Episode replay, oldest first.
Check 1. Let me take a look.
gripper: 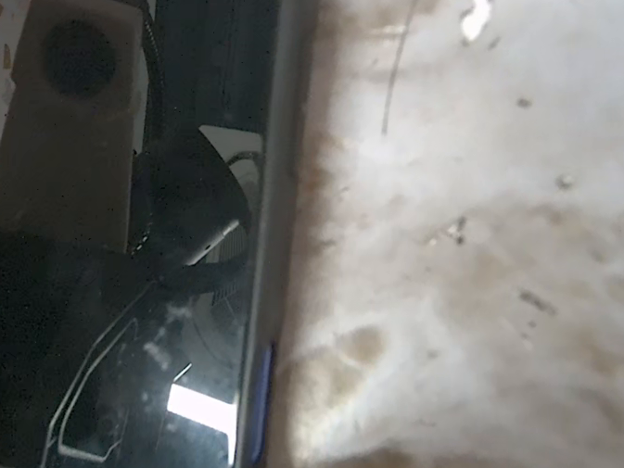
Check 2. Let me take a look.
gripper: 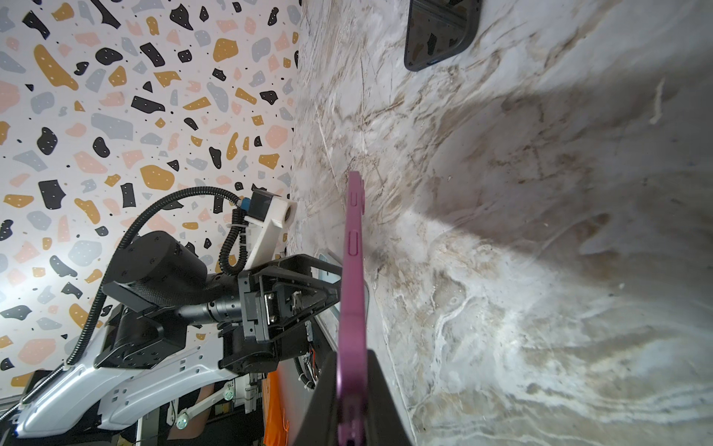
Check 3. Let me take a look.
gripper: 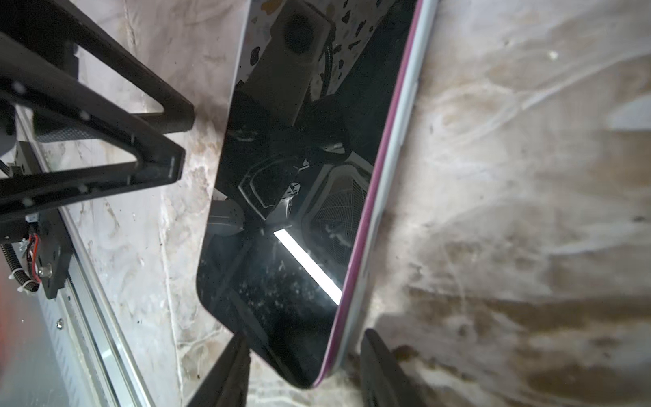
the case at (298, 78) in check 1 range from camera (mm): 89
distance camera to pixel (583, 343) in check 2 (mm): 128
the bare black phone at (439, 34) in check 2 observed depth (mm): 201
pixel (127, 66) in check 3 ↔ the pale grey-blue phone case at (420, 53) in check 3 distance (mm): 134
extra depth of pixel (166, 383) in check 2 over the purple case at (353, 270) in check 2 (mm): 289
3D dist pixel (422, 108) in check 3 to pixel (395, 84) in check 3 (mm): 12
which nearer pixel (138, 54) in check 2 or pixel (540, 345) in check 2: pixel (540, 345) in check 2
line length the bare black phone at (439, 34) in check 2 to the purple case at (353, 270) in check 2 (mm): 205
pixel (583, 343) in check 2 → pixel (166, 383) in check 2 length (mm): 504
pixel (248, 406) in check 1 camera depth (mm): 94
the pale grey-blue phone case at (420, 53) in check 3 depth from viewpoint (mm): 84
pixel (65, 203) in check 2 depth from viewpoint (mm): 531
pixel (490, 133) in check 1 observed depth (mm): 84
